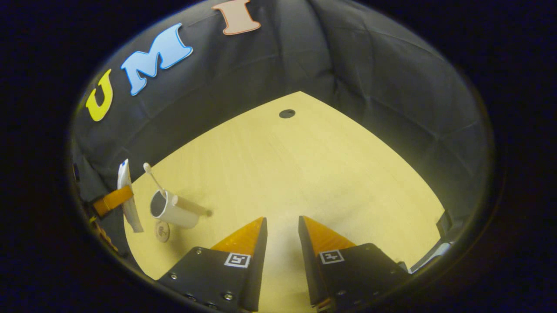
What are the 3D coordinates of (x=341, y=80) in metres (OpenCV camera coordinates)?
(0.311, -0.474, 0.489)

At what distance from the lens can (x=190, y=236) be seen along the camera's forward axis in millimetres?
286

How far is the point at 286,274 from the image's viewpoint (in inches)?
7.65

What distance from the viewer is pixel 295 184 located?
0.993ft

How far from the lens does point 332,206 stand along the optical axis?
0.251 meters

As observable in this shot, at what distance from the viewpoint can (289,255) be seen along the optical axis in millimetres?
218

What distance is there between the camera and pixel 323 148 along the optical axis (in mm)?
337

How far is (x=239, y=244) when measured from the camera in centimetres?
9.3

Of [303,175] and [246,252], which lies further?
[303,175]

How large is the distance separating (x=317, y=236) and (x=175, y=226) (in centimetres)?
40.8

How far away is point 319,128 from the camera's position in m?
0.382

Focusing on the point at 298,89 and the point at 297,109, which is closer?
the point at 297,109

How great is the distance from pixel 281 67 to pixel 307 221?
2.299 ft

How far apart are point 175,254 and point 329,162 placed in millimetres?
504

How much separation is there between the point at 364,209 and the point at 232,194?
29.4cm

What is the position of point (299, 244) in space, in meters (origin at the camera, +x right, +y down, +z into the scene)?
(0.045, 0.155, 0.226)

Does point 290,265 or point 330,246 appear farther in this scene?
point 290,265

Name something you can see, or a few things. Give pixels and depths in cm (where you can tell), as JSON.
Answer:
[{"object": "cylindrical cup", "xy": [170, 211], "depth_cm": 22.6}, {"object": "pale woodgrain tabletop", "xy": [304, 174], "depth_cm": 31.1}, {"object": "toothbrush", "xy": [147, 167]}]
